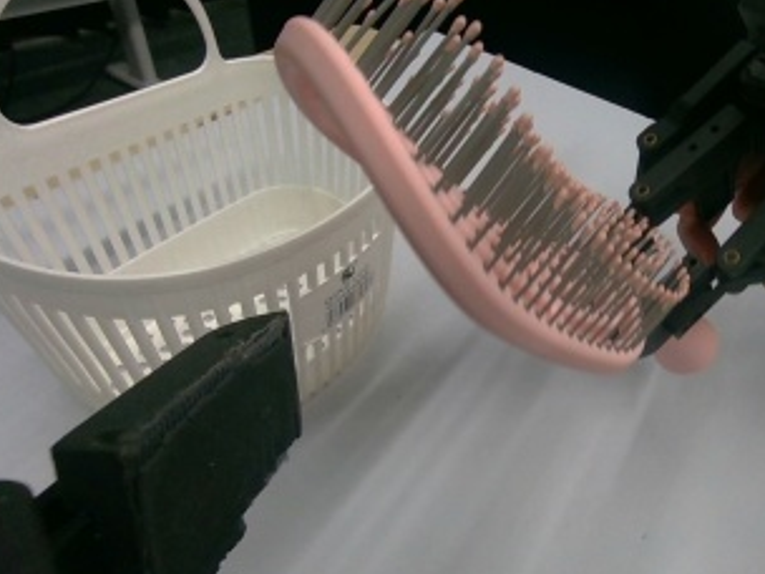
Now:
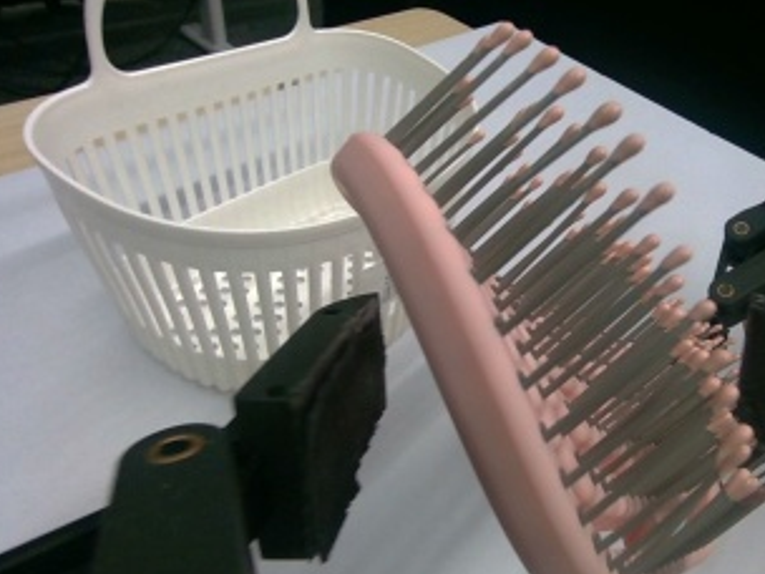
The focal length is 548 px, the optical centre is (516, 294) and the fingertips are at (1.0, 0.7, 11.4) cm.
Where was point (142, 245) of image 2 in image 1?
[62, 302]
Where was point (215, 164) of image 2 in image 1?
[140, 209]
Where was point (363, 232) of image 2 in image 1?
[292, 261]
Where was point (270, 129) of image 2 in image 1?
[194, 167]
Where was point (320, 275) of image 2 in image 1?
[255, 308]
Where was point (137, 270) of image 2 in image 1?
[61, 328]
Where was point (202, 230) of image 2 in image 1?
[126, 279]
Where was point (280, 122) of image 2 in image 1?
[204, 158]
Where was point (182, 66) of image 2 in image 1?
[87, 113]
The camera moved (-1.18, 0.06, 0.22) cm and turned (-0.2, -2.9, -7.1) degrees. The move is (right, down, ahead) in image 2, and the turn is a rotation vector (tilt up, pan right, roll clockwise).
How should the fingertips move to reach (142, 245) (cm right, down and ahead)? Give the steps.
In image 1: (62, 302)
Lens distortion: small
Corrected for the turn = (62, 302) rotated by (0.2, 2.9, 7.1) degrees = (109, 247)
Shift in x = 109 - 142 = -33 px
Pixels from centre = 109 - 516 = -407 px
Depth = (focal length * move right - pixels from centre * move ahead) / shift = (548 * (-1.18) - (-407) * 0.22) / (-33) = (-646.64 - (-89.54)) / (-33) = -557.1 / (-33) = 16.9 cm
Right of the camera ≈ -11.7 cm
Down from the camera ≈ -1.5 cm
Offset = (right, down, depth) - fingertips = (-11.7, -1.5, 16.9) - (1.0, 0.7, 11.4) = (-12.7, -2.2, 5.5) cm
Between the fingers? no
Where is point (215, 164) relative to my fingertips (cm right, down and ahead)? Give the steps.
In image 1: (140, 209)
Lens distortion: small
Corrected for the turn = (140, 209) rotated by (0.2, 2.9, 7.1) degrees = (192, 167)
Shift in x = 192 - 215 = -23 px
Pixels from centre = 192 - 516 = -324 px
Depth = (focal length * move right - pixels from centre * move ahead) / shift = (548 * (-1.18) - (-324) * 0.22) / (-23) = (-646.64 - (-71.28)) / (-23) = -575.36 / (-23) = 25.0 cm
Right of the camera ≈ -13.9 cm
Down from the camera ≈ -6.0 cm
Offset = (right, down, depth) - fingertips = (-13.9, -6.0, 25.0) - (1.0, 0.7, 11.4) = (-14.9, -6.7, 13.6) cm
Between the fingers? no
